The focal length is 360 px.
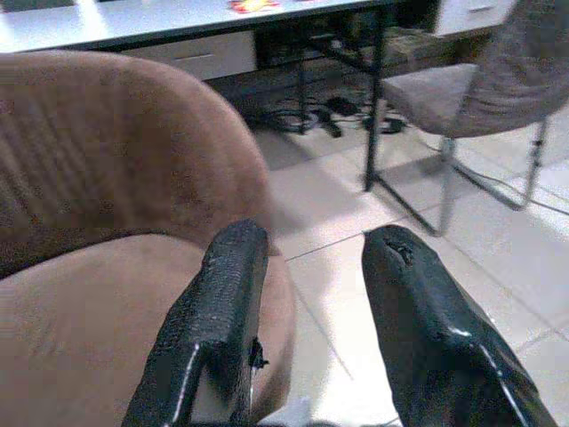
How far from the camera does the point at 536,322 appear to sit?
0.974 meters

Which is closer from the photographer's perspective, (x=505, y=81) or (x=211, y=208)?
(x=211, y=208)

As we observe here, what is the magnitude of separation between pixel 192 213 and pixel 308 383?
0.525 m

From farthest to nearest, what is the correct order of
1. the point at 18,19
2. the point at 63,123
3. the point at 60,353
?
the point at 18,19 > the point at 63,123 > the point at 60,353

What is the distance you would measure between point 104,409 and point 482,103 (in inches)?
41.42

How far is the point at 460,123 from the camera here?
1001mm

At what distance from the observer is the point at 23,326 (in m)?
0.599

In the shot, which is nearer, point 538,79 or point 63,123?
point 63,123

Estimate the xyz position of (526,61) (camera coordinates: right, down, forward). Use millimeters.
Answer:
(582, -367, 871)

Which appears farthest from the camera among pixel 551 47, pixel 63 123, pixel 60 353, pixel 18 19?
pixel 18 19

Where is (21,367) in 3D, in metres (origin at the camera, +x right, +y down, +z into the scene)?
(-0.395, 0.231, 0.533)

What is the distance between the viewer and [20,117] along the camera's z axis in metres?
0.662

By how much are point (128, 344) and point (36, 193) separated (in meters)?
0.362

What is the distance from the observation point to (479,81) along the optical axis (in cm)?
91.6

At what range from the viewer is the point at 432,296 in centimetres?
6.5

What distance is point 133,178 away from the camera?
28.39 inches

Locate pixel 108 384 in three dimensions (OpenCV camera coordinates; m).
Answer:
(-0.254, 0.245, 0.508)

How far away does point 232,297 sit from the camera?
0.217 ft

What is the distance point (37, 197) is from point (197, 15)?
59.1 cm

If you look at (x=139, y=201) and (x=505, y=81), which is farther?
(x=505, y=81)

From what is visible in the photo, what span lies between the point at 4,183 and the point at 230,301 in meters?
0.792

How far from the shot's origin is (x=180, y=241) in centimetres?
77.5

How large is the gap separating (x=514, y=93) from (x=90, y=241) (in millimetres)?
1091
